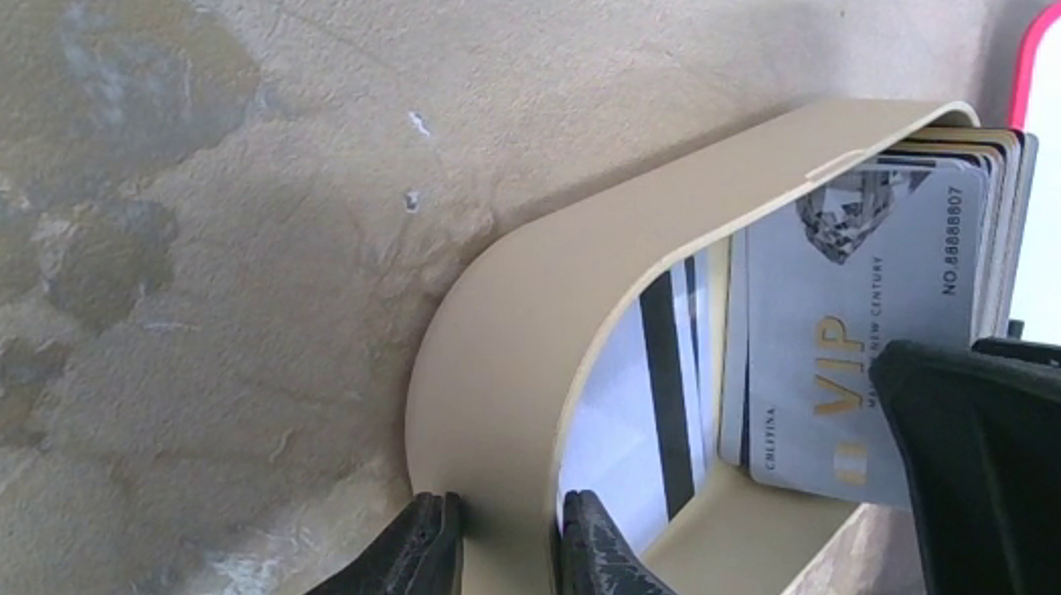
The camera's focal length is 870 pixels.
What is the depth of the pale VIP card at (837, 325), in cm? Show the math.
Physical size ≈ 5.2 cm
Opposite edges: (748, 315), (968, 341)
Size in the image = √((968 − 748)² + (341 − 315)²) = 222 px
Depth = focal length × physical size / size in the image = 870 × 5.2 / 222 = 20.4 cm
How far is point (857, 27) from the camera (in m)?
0.263
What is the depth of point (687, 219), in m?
0.151
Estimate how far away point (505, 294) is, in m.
0.148
